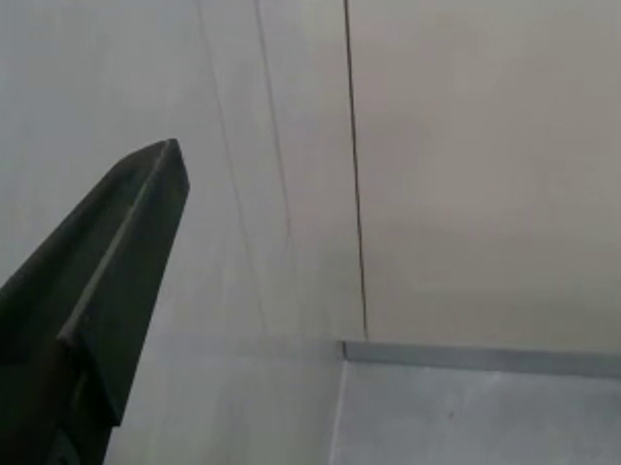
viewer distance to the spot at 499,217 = 58.5 cm.
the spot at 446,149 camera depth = 54.2 cm.
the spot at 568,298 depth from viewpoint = 64.7 cm.
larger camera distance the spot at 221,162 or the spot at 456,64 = The spot at 456,64.
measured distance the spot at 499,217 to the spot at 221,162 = 33.9 cm.
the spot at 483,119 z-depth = 51.8 cm.
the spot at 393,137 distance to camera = 54.1 cm.
